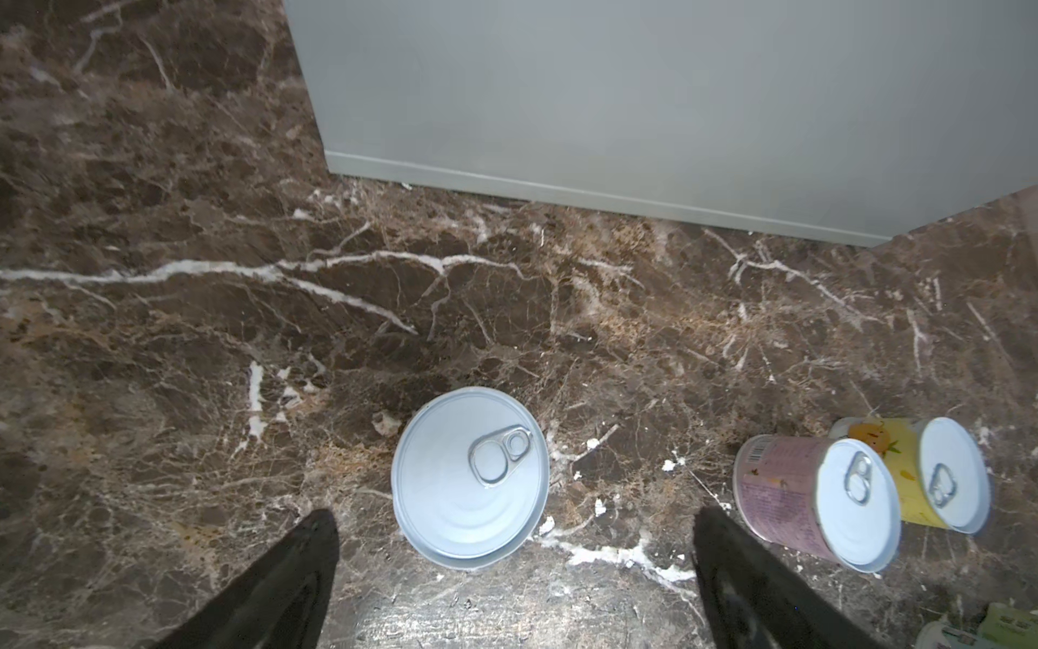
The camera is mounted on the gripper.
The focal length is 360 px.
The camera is 24 cm above the countertop.
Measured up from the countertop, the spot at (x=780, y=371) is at 0 cm.
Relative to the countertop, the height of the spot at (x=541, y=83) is 10 cm.
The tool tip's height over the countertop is 14 cm.
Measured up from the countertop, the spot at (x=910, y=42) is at 16 cm.
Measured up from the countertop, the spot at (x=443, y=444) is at 6 cm.
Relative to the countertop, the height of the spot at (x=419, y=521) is 6 cm.
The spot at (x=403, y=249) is 0 cm above the countertop.
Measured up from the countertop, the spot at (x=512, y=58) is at 11 cm.
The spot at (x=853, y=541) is 6 cm above the countertop.
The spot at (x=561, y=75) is 11 cm above the countertop.
